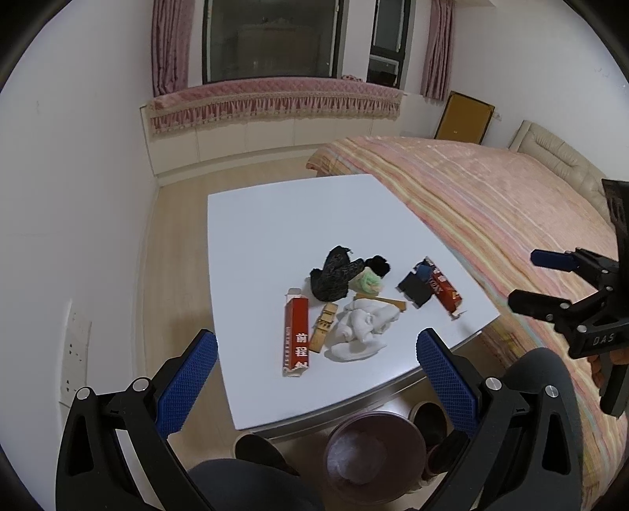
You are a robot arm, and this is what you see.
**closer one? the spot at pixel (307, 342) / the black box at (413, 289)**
The spot at pixel (307, 342).

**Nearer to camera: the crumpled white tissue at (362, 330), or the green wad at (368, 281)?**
Pretty sure it's the crumpled white tissue.

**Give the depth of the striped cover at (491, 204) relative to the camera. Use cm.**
It's 64.3 cm away.

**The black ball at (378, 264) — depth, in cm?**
Around 28.8 cm.

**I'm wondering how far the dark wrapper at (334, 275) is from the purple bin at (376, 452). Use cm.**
Looks like 56.3 cm.

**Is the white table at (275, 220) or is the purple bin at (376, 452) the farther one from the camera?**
The farther one is the purple bin.

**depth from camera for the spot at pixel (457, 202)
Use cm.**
About 62.0 cm from the camera.

